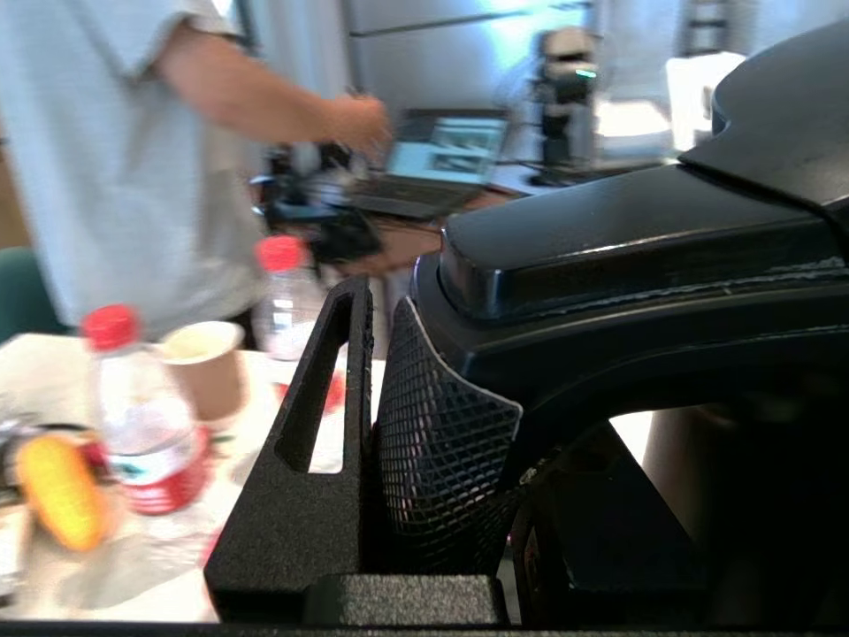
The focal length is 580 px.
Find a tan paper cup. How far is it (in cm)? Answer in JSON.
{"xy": [198, 348], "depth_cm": 59.3}
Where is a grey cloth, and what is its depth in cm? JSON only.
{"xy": [143, 224], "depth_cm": 79.2}
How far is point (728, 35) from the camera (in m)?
1.19
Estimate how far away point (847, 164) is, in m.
0.07
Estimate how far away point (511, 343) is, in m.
0.07
